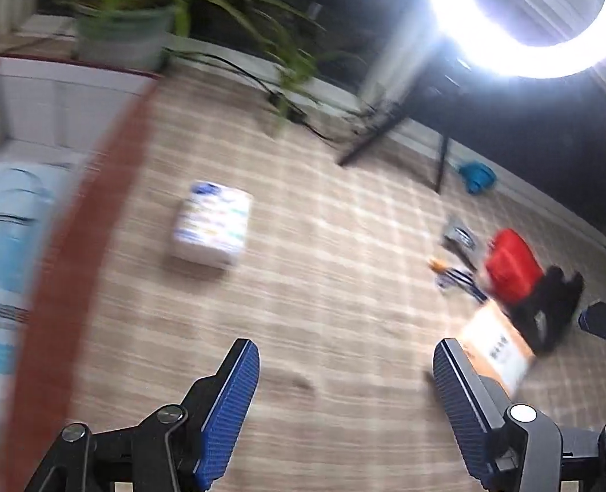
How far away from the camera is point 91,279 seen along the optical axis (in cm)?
22.0

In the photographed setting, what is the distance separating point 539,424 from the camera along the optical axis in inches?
2.38

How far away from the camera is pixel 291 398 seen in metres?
0.249

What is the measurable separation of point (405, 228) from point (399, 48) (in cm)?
27.9

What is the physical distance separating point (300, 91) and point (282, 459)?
19.75 inches

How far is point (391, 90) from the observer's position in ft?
1.637

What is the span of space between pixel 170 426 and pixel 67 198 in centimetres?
27.1

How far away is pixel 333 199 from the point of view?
40.6 centimetres

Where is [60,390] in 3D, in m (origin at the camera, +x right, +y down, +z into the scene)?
(-0.148, 0.083, 0.161)

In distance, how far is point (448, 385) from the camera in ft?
0.305

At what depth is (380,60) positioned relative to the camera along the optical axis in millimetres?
497

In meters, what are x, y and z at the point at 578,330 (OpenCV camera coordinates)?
(0.474, 0.148, 0.460)

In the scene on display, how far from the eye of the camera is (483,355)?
0.927ft

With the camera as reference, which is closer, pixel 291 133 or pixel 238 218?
pixel 238 218

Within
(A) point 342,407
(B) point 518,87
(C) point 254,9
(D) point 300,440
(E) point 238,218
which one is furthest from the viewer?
(B) point 518,87

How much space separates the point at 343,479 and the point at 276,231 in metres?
0.231

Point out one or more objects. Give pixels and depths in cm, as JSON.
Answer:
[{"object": "red-walled box", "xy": [62, 285], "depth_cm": 15.9}, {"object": "striped rug", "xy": [330, 239], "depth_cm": 36.6}, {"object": "white pack", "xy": [210, 231], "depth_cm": 27.9}]

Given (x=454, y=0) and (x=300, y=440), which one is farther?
(x=454, y=0)
